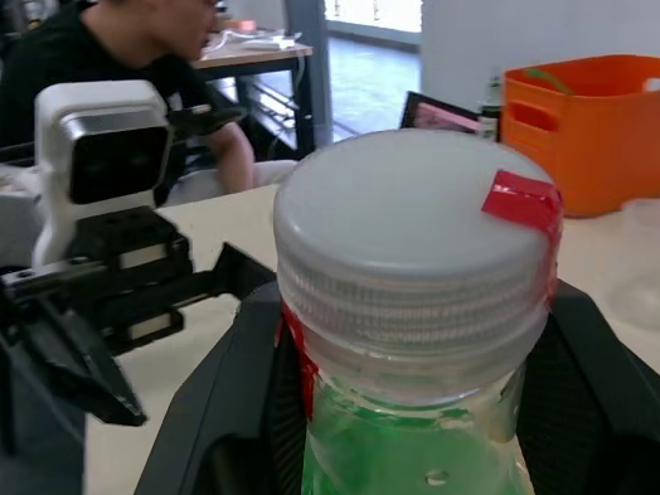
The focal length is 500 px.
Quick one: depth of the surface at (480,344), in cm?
6.0 cm
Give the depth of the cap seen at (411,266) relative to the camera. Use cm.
5.5 cm
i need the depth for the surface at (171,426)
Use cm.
6.1 cm
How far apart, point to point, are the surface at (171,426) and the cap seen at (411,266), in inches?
1.4 in
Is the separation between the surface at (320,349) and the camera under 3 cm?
No
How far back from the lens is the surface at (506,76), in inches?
24.3 in
